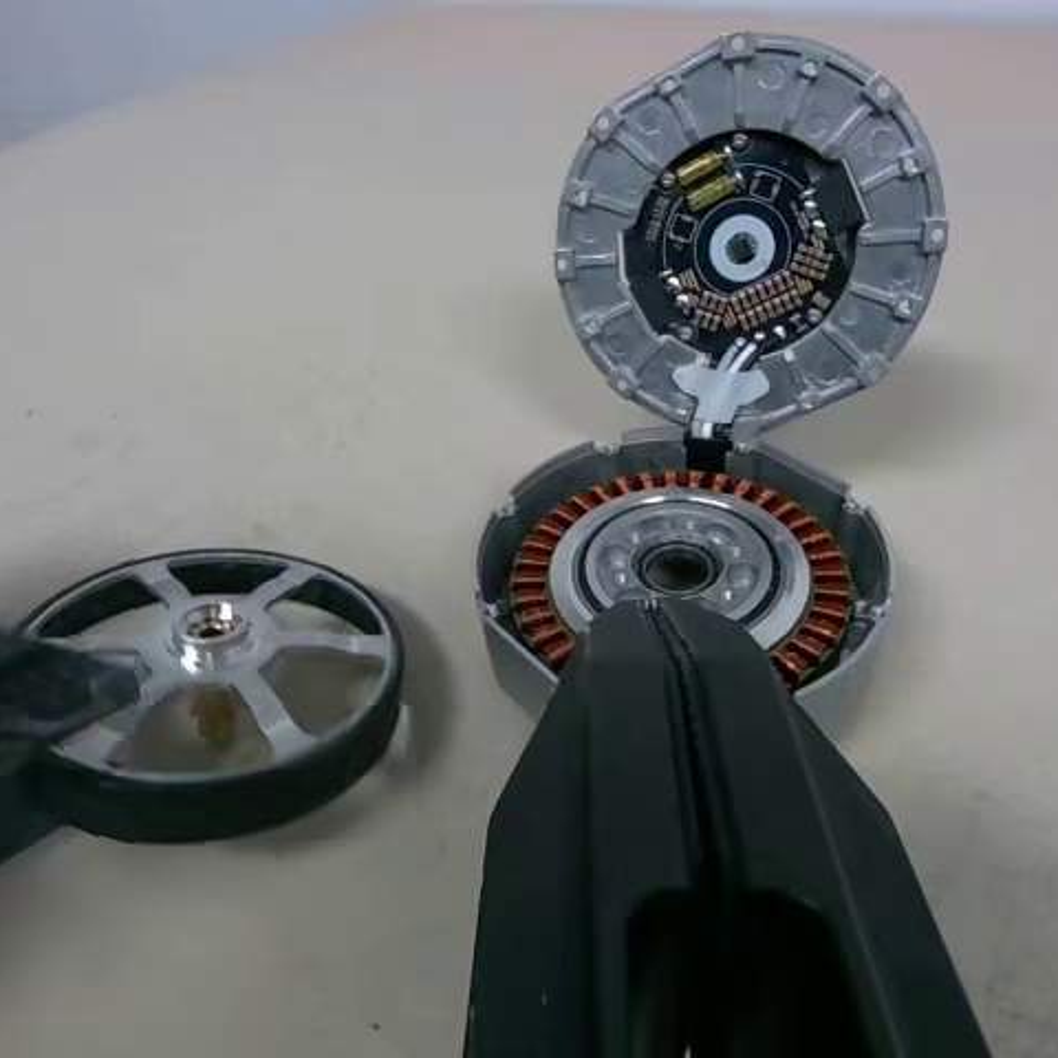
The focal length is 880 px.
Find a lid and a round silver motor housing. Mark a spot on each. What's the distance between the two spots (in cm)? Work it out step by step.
Lid: pixel (757, 232), depth ≈ 21.3 cm
Round silver motor housing: pixel (649, 450), depth ≈ 23.2 cm
Difference in the image plane ≈ 5.7 cm
Depth difference = 23.2 - 21.3 = 1.9 cm
Straight-line distance = √(difference in the image plane² + depth difference²) = √(5.7² + 1.9²) = 6.0 cm
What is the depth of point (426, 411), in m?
0.298
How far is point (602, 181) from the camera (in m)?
0.213
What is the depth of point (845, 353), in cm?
21.3
